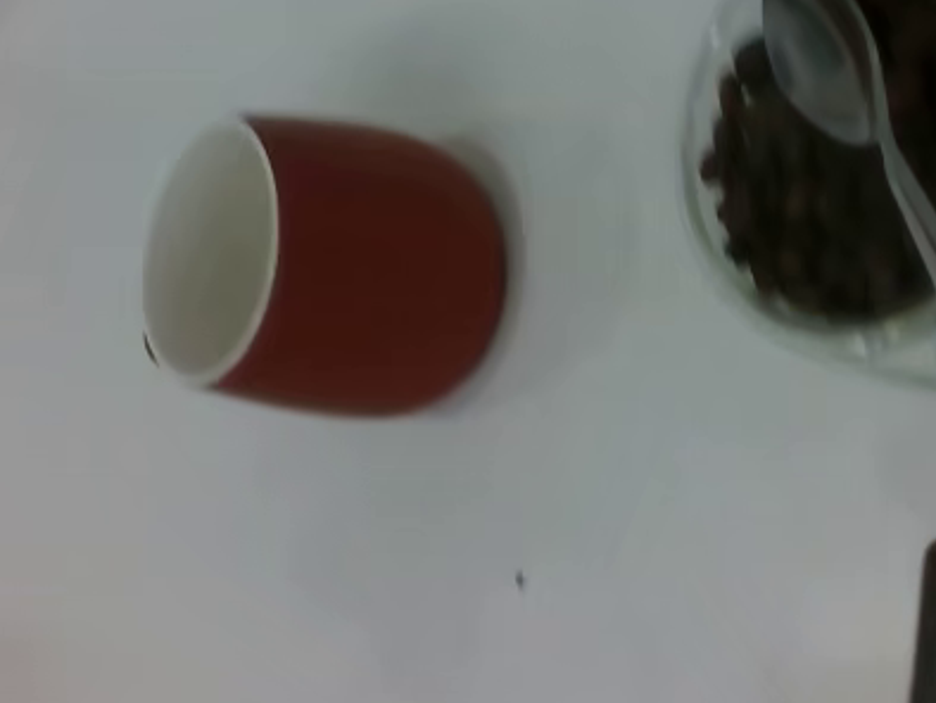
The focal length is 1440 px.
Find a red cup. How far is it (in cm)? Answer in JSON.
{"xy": [324, 269], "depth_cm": 40.4}
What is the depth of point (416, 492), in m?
0.479
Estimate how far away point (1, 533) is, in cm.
70.3
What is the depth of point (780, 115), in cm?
29.2
